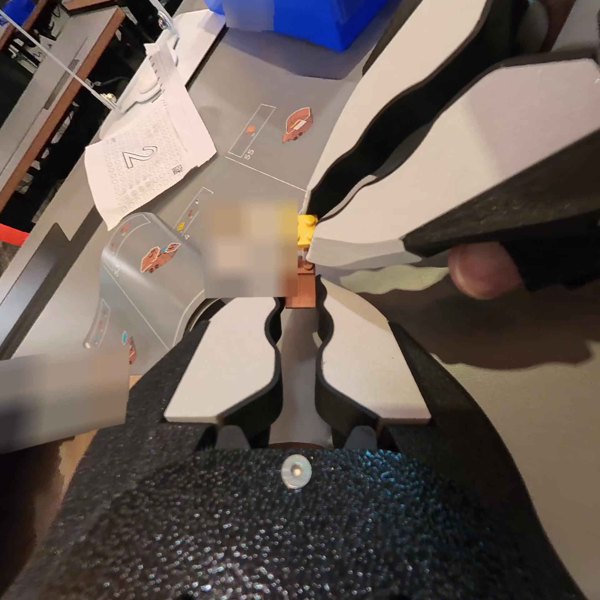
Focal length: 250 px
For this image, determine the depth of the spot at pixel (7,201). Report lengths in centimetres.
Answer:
114.5 cm
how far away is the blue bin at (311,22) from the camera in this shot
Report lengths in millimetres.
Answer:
208 mm
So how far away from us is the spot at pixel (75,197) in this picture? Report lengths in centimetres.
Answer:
37.5 cm
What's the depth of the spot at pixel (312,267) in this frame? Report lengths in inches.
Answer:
5.0 in
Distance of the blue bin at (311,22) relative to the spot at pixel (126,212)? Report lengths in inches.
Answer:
9.6 in
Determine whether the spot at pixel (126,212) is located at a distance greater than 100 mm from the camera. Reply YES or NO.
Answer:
YES
